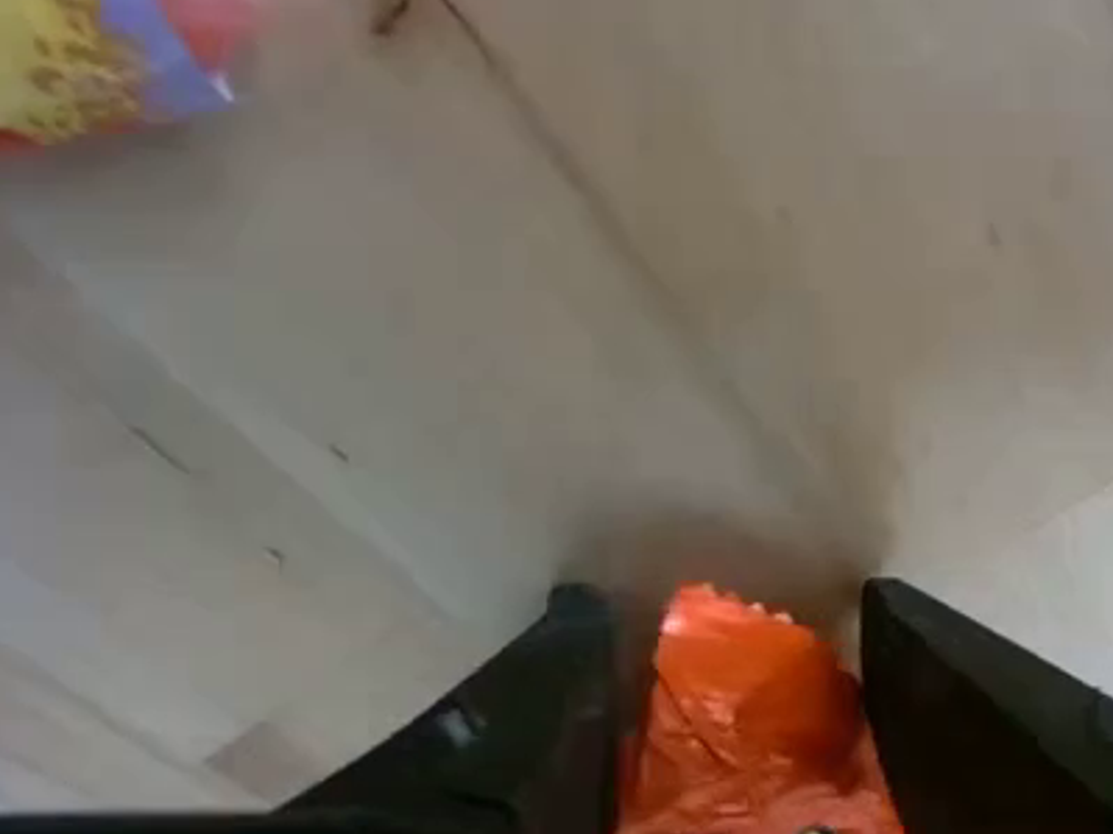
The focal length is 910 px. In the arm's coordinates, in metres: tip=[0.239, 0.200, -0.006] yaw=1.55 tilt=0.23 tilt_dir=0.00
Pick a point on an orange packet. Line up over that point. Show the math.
Orange packet: pixel (723, 746)
Spot straight below the gripper: (763, 627)
Error right in the image ≈ -0.005 m
Error up in the image ≈ -0.003 m
Image right, in the arm's axes = (cos(yaw), sin(yaw)) = (cos(1.55), sin(1.55)) = (0.021, 1.000)
Image up, in the arm's axes = (-sin(yaw), cos(yaw)) = (-1.000, 0.021)
Move = error right · image right + error up · image up = -0.005 · (0.021, 1.000) + (-0.003) · (-1.000, 0.021) = (0.003, -0.005) m
Goal = tip + move = (0.239, 0.200) + (0.003, -0.005) = (0.242, 0.195) m
Distance to move = √(0.003² + (-0.005)²) = 0.006 m
Lined up before moving (within 0.02 m)? 0.006 < 0.02, so yes
